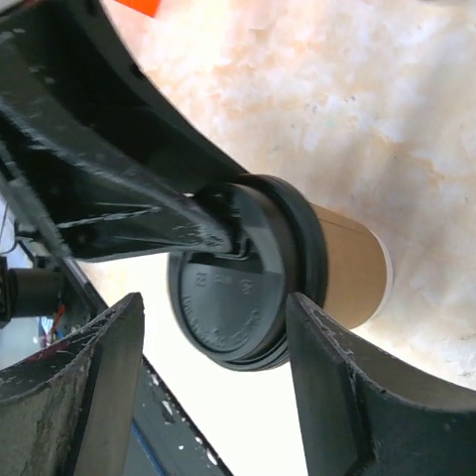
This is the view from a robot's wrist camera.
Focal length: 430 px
Check the distance from my fingertips to the black lid @ (228, 290). Tell me briefly.
Straight-line range from the fingertips to the black lid @ (228, 290): 1.4 inches.
